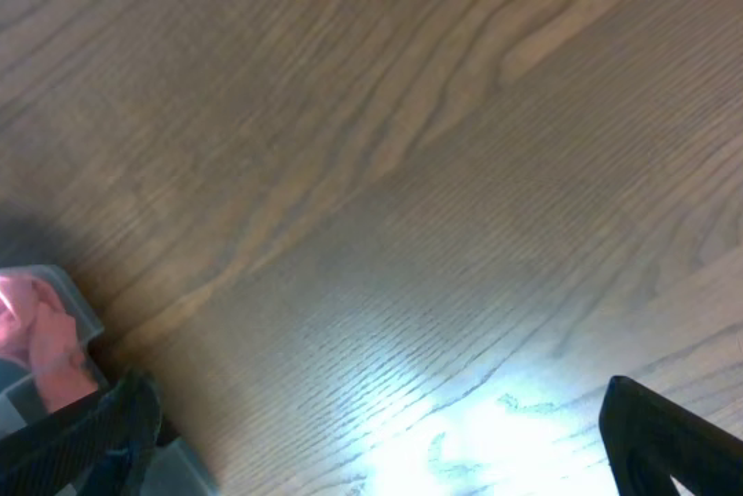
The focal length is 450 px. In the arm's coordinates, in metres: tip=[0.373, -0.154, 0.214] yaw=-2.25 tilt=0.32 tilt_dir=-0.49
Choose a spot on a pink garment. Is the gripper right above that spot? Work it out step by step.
Pink garment: at (8, 305)
Going straight down, the gripper lands at: (400, 260)
Error right in the image ≈ -0.252 m
Error up in the image ≈ -0.026 m
Image right, in the arm's axes = (cos(yaw), sin(yaw)) = (cos(-2.25), sin(-2.25)) = (-0.628, -0.778)
Image up, in the arm's axes = (-sin(yaw), cos(yaw)) = (0.778, -0.628)
Move = error right × image right + error up × image up = -0.252 × (-0.628, -0.778) + (-0.026) × (0.778, -0.628) = (0.138, 0.212) m
Target = tip + move = (0.373, -0.154) + (0.138, 0.212) = (0.511, 0.058) m
Distance to move = √(0.138² + 0.212²) = 0.253 m
Lined up (within 0.02 m)? 0.253 ≥ 0.02, so no
